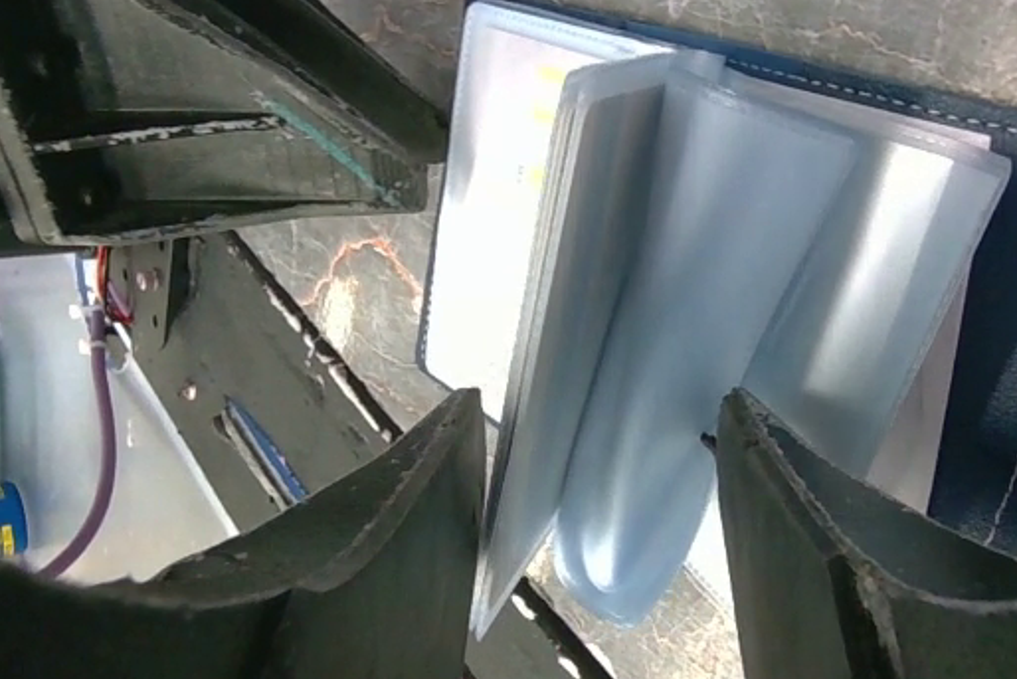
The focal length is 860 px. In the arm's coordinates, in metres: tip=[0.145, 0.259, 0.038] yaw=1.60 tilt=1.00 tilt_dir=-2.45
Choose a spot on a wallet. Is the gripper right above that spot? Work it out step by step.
Wallet: at (646, 325)
Spot straight below the gripper: (600, 403)
Gap right in the picture ≈ 0.002 m
Gap up in the picture ≈ 0.013 m
Picture right, in the arm's axes = (cos(yaw), sin(yaw)) = (cos(1.60), sin(1.60)) = (-0.029, 1.000)
Picture up, in the arm's axes = (-sin(yaw), cos(yaw)) = (-1.000, -0.029)
Move = gap right × picture right + gap up × picture up = 0.002 × (-0.029, 1.000) + 0.013 × (-1.000, -0.029) = (-0.013, 0.002) m
Goal = tip + move = (0.145, 0.259) + (-0.013, 0.002) = (0.132, 0.261) m
Distance to move = √((-0.013)² + 0.002²) = 0.013 m
Lined up (within 0.02 m)? 0.013 < 0.02, so yes
